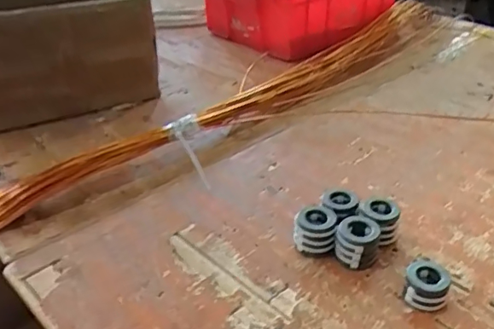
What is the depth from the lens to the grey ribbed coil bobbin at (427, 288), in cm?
52.5
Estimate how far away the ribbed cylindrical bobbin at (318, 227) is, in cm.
58.5
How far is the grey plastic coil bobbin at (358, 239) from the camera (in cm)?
57.3
